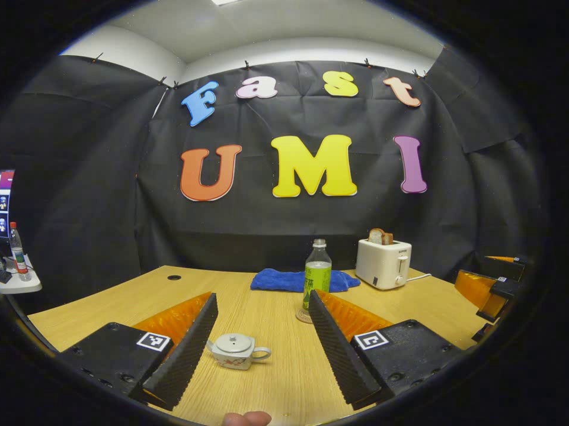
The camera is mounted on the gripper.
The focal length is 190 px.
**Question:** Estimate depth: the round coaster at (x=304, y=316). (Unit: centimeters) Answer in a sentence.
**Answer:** The distance from the camera to the round coaster at (x=304, y=316) is 36.3 cm.

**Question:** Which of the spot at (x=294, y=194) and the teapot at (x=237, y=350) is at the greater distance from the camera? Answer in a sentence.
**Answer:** In terms of distance to the camera, between the spot at (x=294, y=194) and the teapot at (x=237, y=350) the larger belongs to the spot at (x=294, y=194).

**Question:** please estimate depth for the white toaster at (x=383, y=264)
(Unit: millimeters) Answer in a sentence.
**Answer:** Relative to the camera, the white toaster at (x=383, y=264) sits at a depth of 467 mm.

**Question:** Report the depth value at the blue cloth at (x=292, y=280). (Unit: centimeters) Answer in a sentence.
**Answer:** The range from the camera to the blue cloth at (x=292, y=280) is 56.6 cm.

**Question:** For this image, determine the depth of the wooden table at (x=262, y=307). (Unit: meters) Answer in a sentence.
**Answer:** From the lens, the wooden table at (x=262, y=307) is about 0.412 m away.

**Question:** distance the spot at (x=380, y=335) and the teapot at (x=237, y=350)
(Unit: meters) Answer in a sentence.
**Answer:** The actual distance between the spot at (x=380, y=335) and the teapot at (x=237, y=350) is close to 0.205 m.

